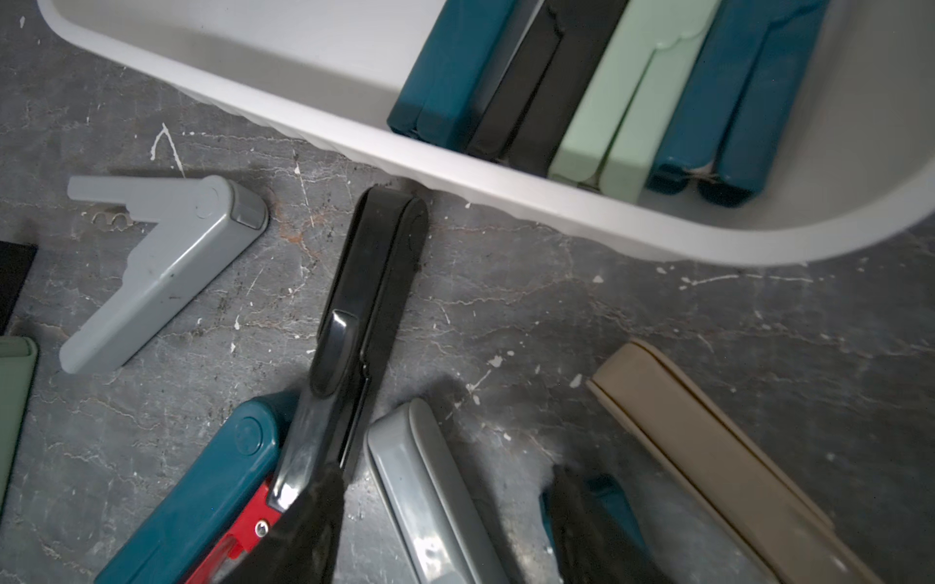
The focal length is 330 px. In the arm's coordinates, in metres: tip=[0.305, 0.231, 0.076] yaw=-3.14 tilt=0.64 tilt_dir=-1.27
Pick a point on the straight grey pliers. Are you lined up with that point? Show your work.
Straight grey pliers: at (420, 484)
Going straight down, the gripper lands at: (481, 425)
Offset right in the image ≈ -0.020 m
Offset up in the image ≈ -0.016 m
Image right, in the arm's axes = (cos(yaw), sin(yaw)) = (cos(-3.14), sin(-3.14)) = (-1.000, -0.002)
Image up, in the arm's axes = (-sin(yaw), cos(yaw)) = (0.002, -1.000)
Move = offset right × image right + offset up × image up = -0.020 × (-1.000, -0.002) + (-0.016) × (0.002, -1.000) = (0.020, 0.016) m
Goal = tip + move = (0.305, 0.231) + (0.020, 0.016) = (0.325, 0.247) m
Length of the move = √(0.020² + 0.016²) = 0.026 m
Lined up (within 0.02 m)? 0.026 ≥ 0.02, so no
